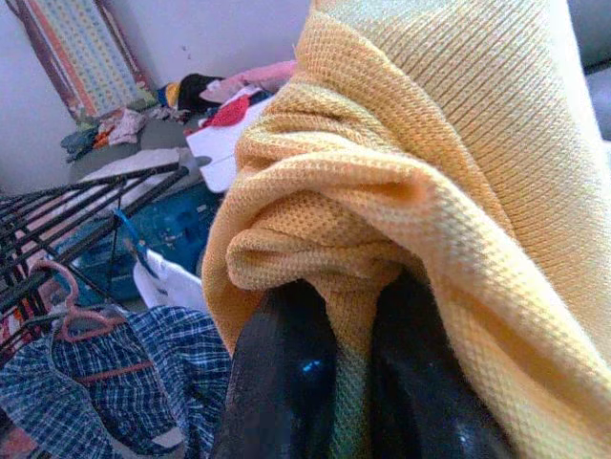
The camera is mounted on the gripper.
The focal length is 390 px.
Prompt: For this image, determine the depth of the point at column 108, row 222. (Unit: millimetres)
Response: around 614 millimetres

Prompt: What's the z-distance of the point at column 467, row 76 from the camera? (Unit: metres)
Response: around 0.070 metres

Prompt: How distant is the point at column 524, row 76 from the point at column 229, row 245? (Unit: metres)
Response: around 0.063 metres

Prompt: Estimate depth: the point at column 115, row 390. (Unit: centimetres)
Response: around 57.2 centimetres

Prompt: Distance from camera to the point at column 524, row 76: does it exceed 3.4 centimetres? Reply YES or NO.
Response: YES

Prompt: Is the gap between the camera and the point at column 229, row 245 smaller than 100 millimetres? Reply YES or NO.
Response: YES

